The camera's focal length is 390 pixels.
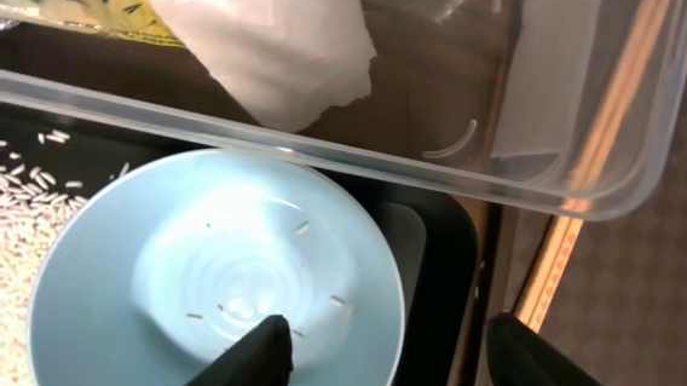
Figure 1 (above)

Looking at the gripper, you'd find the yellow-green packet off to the left in this shot.
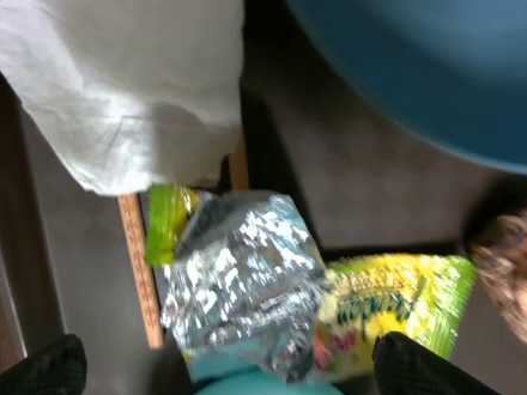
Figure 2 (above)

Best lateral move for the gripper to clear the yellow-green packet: left.
